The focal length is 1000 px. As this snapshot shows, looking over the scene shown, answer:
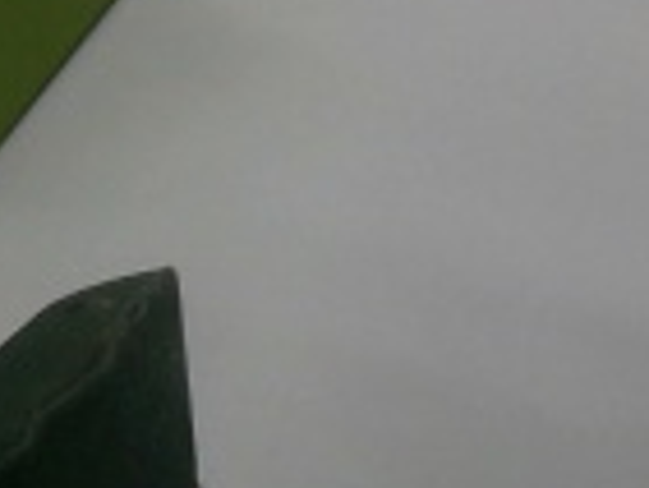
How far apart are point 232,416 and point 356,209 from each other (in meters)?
0.067

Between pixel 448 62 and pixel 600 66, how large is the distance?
0.046m

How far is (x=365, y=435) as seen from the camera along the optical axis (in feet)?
0.747

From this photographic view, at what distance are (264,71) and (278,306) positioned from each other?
0.090m

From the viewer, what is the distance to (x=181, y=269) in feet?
0.876

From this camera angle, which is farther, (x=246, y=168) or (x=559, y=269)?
(x=246, y=168)

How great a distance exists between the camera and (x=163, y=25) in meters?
0.334

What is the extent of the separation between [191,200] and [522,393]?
0.108 meters

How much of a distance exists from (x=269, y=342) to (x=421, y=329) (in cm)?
3.7

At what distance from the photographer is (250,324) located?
25.2 centimetres

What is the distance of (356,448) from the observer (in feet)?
0.740

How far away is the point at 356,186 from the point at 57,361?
0.199 meters

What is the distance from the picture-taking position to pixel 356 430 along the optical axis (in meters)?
0.229

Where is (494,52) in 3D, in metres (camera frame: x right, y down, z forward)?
(0.053, -0.059, 0.306)

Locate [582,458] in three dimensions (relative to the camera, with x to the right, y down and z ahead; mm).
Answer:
(57, 47, 215)

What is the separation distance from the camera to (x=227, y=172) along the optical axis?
0.288 meters

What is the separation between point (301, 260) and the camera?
263 mm

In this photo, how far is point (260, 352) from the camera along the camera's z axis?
0.247m

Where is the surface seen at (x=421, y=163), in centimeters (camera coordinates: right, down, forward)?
(2.8, -2.2, 28.0)
